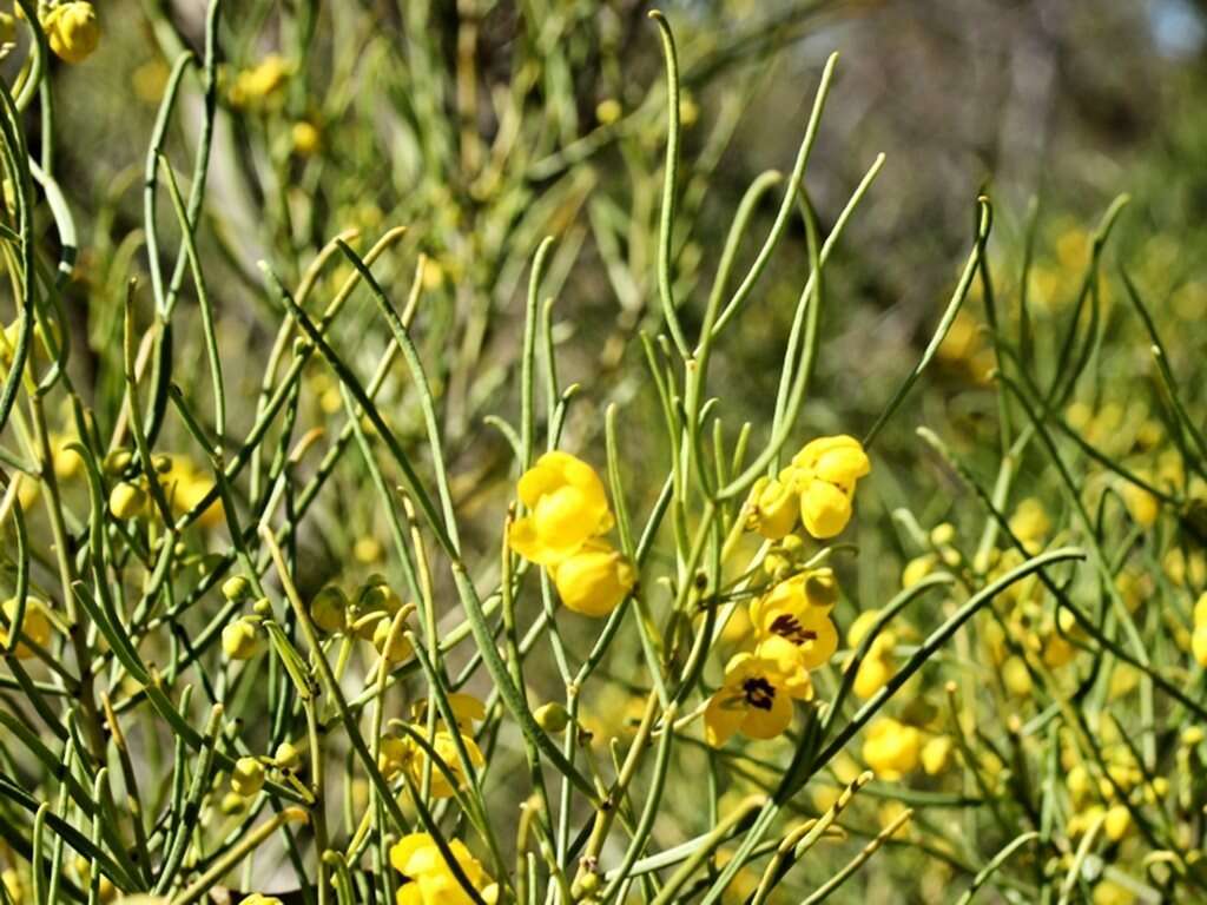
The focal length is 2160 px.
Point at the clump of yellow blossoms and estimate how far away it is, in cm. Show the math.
Position in the image: (789, 594)
Edges: (750, 737), (832, 437)
Apparent size = sqrt((832 - 750)**2 + (737 - 437)**2) = 311 px
Physical size ~ 4.7 cm
Distance from the camera = focal length * physical size / apparent size = 2160 * 4.7 / 311 = 32.6 cm
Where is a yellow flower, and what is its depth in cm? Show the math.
Position in the image: (559, 509)
Edges: (536, 562), (581, 460)
Apparent size = sqrt((581 - 536)**2 + (562 - 460)**2) = 111 px
Physical size ~ 1.6 cm
Distance from the camera = focal length * physical size / apparent size = 2160 * 1.6 / 111 = 31.1 cm
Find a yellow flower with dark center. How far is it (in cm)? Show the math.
Position in the image: (757, 693)
Edges: (708, 744), (796, 648)
Apparent size = sqrt((796 - 708)**2 + (744 - 648)**2) = 130 px
Physical size ~ 1.9 cm
Distance from the camera = focal length * physical size / apparent size = 2160 * 1.9 / 130 = 31.6 cm
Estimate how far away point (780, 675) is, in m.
0.32
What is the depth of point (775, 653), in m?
0.32
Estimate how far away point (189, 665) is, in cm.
37.7
